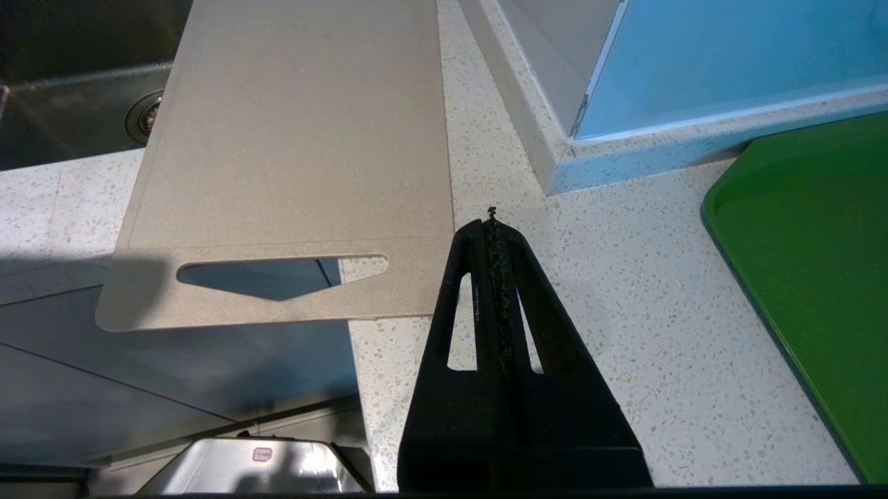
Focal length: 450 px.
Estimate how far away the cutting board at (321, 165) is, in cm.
37.4
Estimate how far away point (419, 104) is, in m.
0.40
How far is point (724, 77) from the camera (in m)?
0.31
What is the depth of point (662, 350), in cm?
30.5
